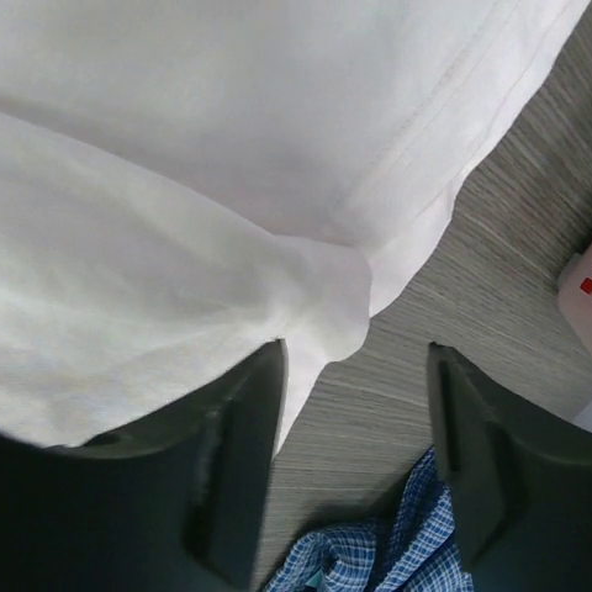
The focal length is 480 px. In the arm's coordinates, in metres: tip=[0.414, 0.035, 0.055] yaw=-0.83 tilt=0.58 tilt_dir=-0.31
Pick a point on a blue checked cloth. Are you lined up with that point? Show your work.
Blue checked cloth: at (348, 558)
Where the gripper would land: (318, 307)
Gap right in the picture ≈ 0.001 m
Gap up in the picture ≈ -0.149 m
Picture right, in the arm's axes = (cos(yaw), sin(yaw)) = (cos(-0.83), sin(-0.83)) = (0.675, -0.738)
Picture up, in the arm's axes = (-sin(yaw), cos(yaw)) = (0.738, 0.675)
Move = gap right × picture right + gap up × picture up = 0.001 × (0.675, -0.738) + (-0.149) × (0.738, 0.675) = (-0.109, -0.101) m
New position = tip + move = (0.414, 0.035) + (-0.109, -0.101) = (0.305, -0.066) m
Distance to move = √((-0.109)² + (-0.101)²) = 0.149 m
Lined up (within 0.02 m)? 0.149 ≥ 0.02, so no
